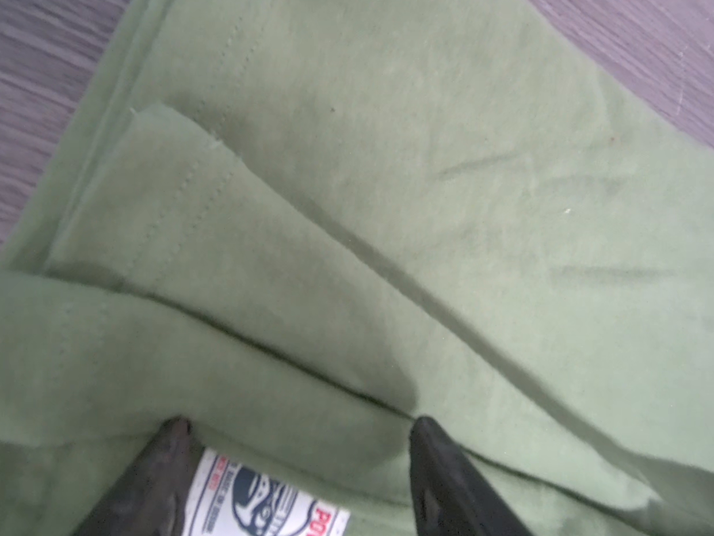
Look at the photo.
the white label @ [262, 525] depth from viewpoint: 0.10 meters
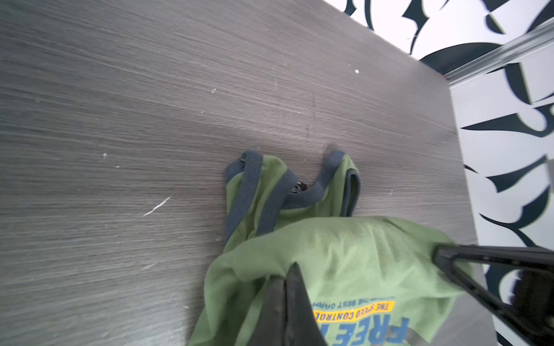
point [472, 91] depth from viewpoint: 0.57 meters
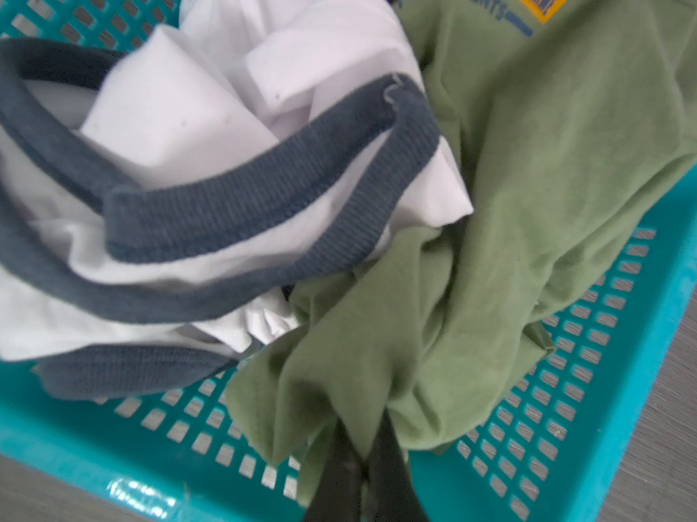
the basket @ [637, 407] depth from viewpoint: 0.15 meters
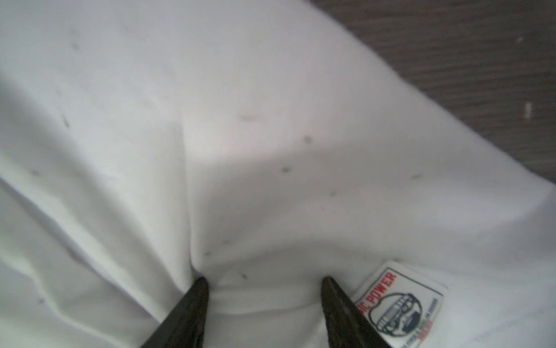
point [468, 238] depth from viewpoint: 0.08 meters
